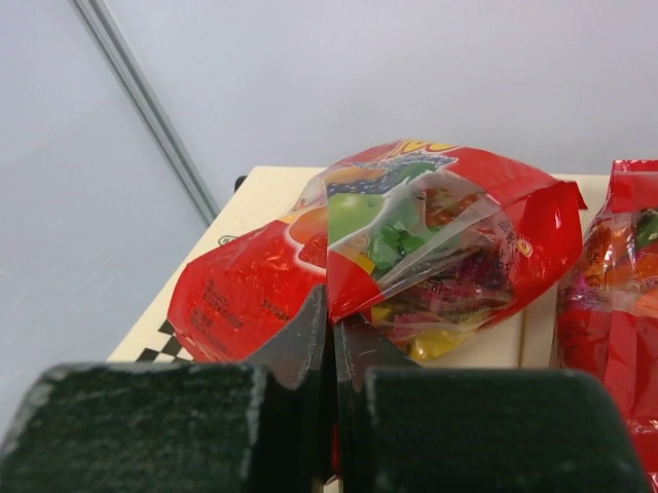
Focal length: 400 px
Q: What depth does the camera see the red candy bag located at (432, 236) at?
A: 13.1 cm.
Q: Compared with the spot at pixel (251, 279), is the spot at pixel (215, 103) farther from the camera? Yes or no?
A: Yes.
Q: The spot at pixel (292, 77) vs the spot at pixel (68, 144), which is nearer the lens?
A: The spot at pixel (292, 77).
Q: For this image, is the spot at pixel (42, 95) less than 100 cm away from the camera? Yes or no?
A: Yes.
